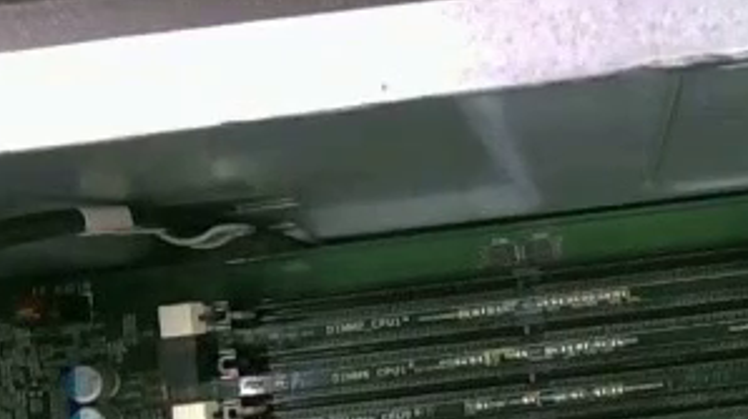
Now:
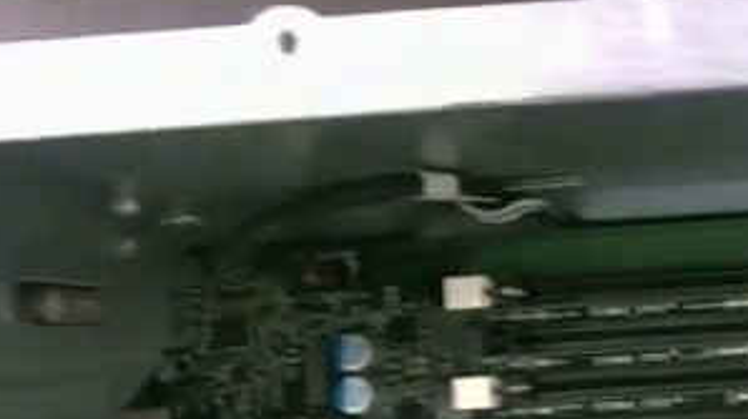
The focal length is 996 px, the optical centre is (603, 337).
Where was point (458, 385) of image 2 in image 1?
[177, 412]
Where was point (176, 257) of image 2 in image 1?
out of view
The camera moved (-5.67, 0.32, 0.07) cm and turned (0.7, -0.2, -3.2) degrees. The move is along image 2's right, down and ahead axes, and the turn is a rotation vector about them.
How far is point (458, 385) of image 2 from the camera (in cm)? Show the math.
Same point in image 1: (177, 412)
Lens distortion: small
With the camera's turn undone = (177, 412) rotated by (-0.7, 0.2, 3.2) degrees = (177, 400)
Parallax in x = 177 - 458 = -281 px
Pixels from centre = 177 - 603 = -426 px
Depth = (focal length * move right - pixels from centre * move ahead) / parallax = (996 * (-5.67) - (-426) * 0.07) / (-281) = (-5647.32 - (-29.82)) / (-281) = -5617.5 / (-281) = 20.0 cm
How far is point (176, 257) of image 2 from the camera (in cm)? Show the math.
Same point in image 1: out of view, so can't triangulate
Estimated depth ≈ 17.2 cm
